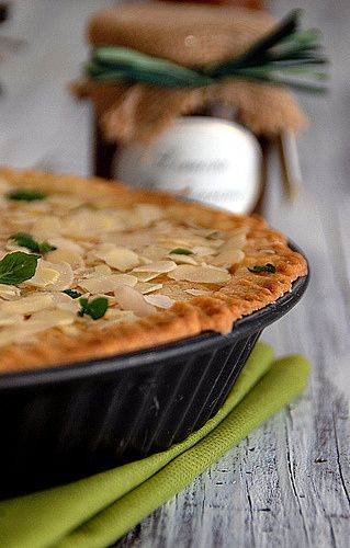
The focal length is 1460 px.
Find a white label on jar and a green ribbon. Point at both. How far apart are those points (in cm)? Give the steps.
White label on jar: pixel (198, 163), depth ≈ 60.8 cm
Green ribbon: pixel (250, 65), depth ≈ 59.4 cm
Gap in the image plane ≈ 4.5 cm
Depth gap = 60.8 - 59.4 = 1.4 cm
Total distance = sqrt(gap in the image plane^2 + depth gap^2) = sqrt(4.5^2 + 1.4^2) = 4.7 cm
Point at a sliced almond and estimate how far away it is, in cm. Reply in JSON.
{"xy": [200, 274], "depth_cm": 45.9}
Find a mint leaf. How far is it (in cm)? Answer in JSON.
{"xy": [32, 243], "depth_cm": 48.0}
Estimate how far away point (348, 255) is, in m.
0.650
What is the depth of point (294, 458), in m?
0.457
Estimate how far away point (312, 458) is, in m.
0.458
